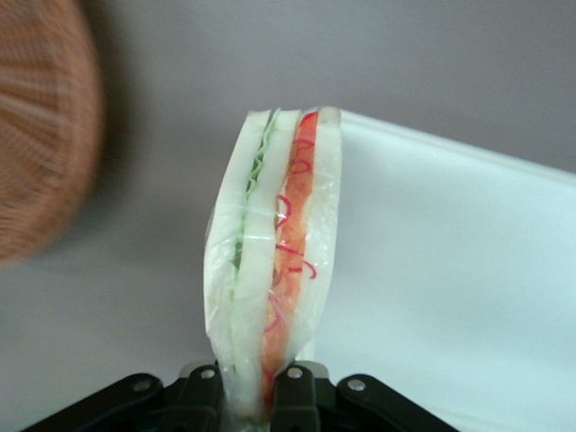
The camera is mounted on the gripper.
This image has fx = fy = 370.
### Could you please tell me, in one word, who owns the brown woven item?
Unknown

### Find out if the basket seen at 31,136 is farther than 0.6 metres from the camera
No

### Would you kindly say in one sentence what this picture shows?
The picture shows a plastic-wrapped sandwich held by a black gripper above a grey surface, with a brown woven item and a pale flat-looking object nearby.

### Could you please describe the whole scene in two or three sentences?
A black two-fingered gripper holds a sandwich in clear wrapping, with white bread and green and orange-red fillings. To the right is a smooth, pale white-green object with a straight edge, and part of a round brown wicker item shows at the upper left. They are set against a plain grey surface.

